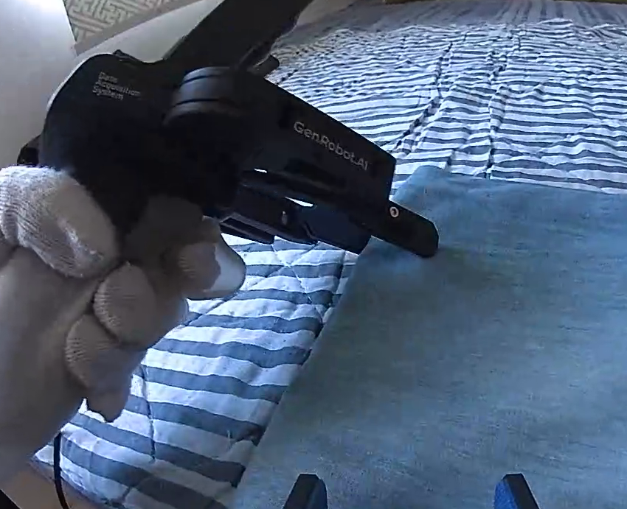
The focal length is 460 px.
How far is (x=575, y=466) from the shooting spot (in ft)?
0.399

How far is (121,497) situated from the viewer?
0.181 metres

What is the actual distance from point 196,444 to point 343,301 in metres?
0.096

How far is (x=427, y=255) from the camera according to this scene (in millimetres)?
219

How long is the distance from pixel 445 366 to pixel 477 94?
13.69 inches

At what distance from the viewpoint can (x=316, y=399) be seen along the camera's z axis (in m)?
0.179

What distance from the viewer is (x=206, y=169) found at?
0.467 feet

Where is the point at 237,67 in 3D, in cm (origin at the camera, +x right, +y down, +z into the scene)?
(-3.0, -7.0, 15.8)

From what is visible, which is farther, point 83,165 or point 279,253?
point 279,253

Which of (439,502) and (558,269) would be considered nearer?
(439,502)

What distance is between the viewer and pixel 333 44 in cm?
83.5

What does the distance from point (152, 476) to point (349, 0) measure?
5.812 ft

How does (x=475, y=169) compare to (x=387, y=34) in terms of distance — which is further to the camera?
(x=387, y=34)

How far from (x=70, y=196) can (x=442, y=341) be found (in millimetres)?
148

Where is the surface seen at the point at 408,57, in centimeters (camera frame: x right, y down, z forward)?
(12.2, -29.8, 62.4)

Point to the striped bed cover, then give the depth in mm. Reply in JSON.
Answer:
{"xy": [518, 102], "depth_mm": 397}

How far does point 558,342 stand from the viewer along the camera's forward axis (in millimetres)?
162

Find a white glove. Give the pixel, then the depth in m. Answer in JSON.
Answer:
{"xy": [63, 222], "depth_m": 0.111}

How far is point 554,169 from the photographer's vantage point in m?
0.285
